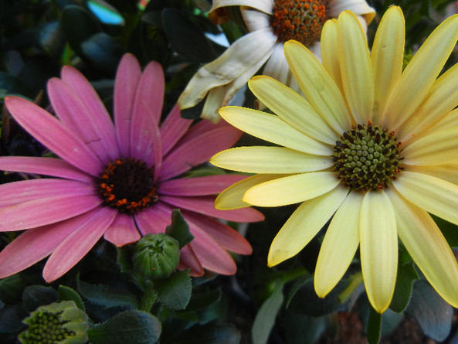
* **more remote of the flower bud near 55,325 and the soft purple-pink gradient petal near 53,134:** The soft purple-pink gradient petal.
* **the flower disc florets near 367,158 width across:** 1.4 centimeters.
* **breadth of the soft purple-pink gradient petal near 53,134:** 0.6 centimeters.
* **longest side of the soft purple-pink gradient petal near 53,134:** 2.7 centimeters.
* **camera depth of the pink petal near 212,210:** 17.0 centimeters.
